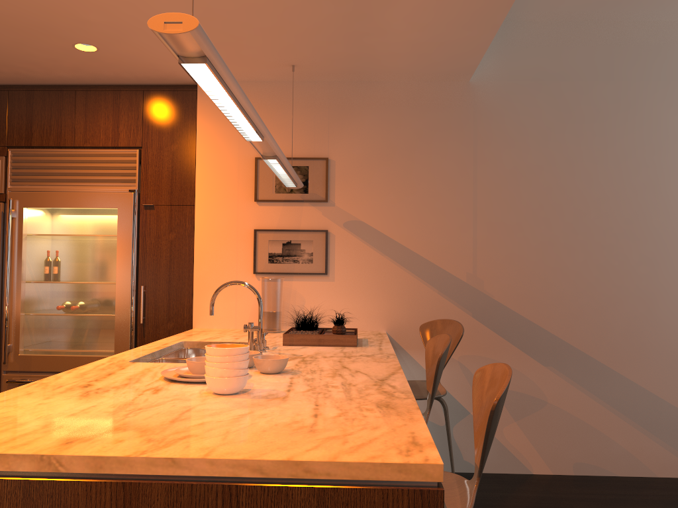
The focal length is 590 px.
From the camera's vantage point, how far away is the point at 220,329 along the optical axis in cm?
387

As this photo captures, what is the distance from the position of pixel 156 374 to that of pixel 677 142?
3.56 m

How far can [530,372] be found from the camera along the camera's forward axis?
385cm

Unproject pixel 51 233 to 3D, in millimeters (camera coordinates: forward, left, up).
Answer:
(4041, 1975, 144)

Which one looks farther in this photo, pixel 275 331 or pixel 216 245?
pixel 216 245

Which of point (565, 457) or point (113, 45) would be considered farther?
point (565, 457)

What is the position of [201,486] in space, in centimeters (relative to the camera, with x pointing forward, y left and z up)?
(120, 28, -48)

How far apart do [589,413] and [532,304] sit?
2.61 feet

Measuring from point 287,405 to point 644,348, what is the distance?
3.03m

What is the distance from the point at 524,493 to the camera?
3496 millimetres

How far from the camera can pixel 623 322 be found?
12.6ft

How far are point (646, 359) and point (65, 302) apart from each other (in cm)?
390

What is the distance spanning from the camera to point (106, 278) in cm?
401

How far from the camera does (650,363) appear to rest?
383 cm

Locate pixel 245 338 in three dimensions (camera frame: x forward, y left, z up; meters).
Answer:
(3.38, 0.54, -0.49)

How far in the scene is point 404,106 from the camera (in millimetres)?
3940

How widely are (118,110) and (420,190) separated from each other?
2.15 m

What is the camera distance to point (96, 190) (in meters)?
4.03

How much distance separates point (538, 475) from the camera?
3799mm

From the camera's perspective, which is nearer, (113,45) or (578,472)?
(113,45)

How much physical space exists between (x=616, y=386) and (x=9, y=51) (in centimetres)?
431
